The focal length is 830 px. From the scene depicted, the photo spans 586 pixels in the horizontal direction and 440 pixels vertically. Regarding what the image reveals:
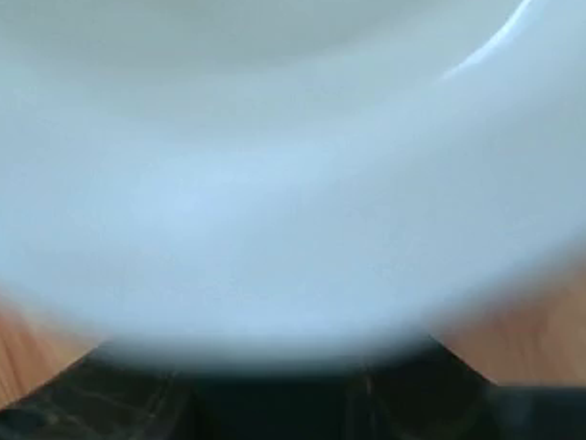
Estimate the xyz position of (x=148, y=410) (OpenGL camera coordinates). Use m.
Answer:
(-0.014, -0.018, -0.080)

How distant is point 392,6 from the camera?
13.2 cm

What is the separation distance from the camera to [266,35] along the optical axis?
13.3 cm

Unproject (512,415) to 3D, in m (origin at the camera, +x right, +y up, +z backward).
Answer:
(0.009, -0.008, -0.036)

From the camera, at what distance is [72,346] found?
0.552 feet

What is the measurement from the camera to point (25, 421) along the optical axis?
76 millimetres

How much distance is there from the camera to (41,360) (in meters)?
0.169

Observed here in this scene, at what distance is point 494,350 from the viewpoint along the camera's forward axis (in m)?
0.173

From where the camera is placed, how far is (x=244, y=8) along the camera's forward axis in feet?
0.450

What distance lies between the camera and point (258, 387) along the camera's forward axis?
100 mm

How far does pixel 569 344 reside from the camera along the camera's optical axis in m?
0.174
